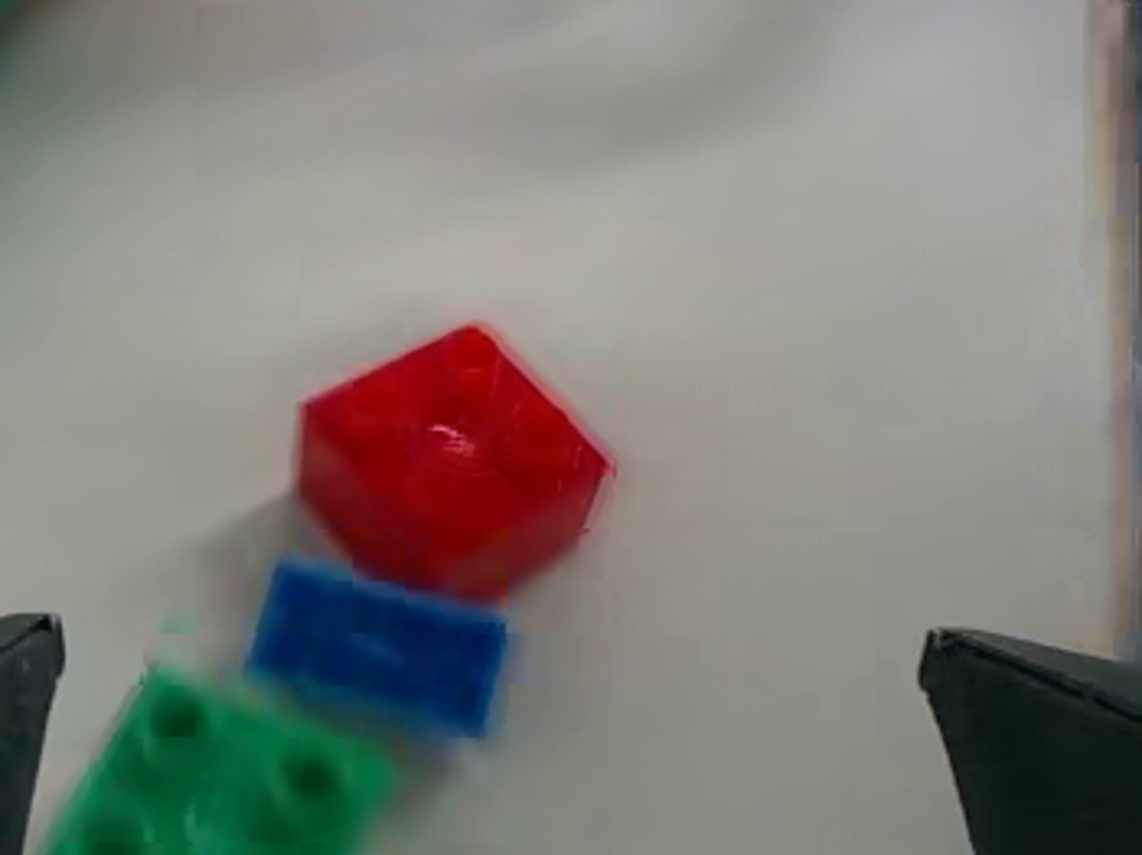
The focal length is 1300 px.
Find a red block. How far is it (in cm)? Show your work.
Position in the image: (445, 468)
Edge pixels: (362, 376), (533, 568)
Size in pixels = √((533 - 362)² + (568 - 376)²) = 257 px
Actual size ≈ 3.6 cm
Distance from the camera = focal length · actual size / size in pixels = 1300 · 3.6 / 257 = 18.2 cm
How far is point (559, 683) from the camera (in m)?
0.176
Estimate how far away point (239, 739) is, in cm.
15.0
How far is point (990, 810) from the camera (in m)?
0.094
